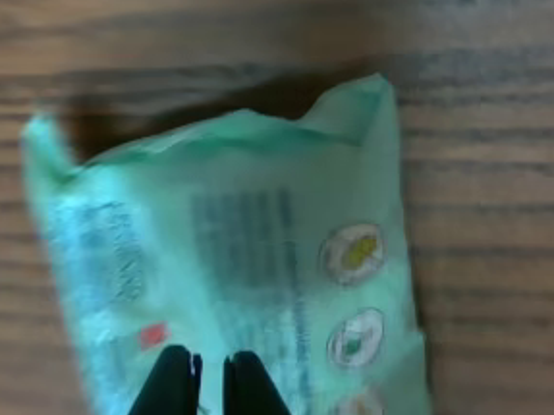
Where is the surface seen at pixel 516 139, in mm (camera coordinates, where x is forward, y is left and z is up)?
(135, -50, 14)

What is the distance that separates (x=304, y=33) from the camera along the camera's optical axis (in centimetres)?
13.2

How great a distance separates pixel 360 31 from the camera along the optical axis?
0.13 meters

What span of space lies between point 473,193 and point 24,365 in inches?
4.66

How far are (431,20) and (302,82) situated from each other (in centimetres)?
3.0

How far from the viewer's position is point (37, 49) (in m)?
0.14

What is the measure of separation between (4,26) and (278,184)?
0.243 feet

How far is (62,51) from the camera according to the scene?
0.14 m

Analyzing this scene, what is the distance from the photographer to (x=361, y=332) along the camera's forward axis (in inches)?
5.46

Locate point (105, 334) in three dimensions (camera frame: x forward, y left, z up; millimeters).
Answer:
(142, 39, -29)

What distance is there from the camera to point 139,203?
0.13 meters

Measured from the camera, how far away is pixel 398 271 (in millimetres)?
139

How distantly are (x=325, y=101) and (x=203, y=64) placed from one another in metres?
0.03

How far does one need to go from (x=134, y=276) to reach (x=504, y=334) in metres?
0.08

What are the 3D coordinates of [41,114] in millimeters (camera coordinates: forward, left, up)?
(142, 55, 22)

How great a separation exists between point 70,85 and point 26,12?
0.064 ft

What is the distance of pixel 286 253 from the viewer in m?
0.13

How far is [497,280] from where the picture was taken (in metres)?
0.14
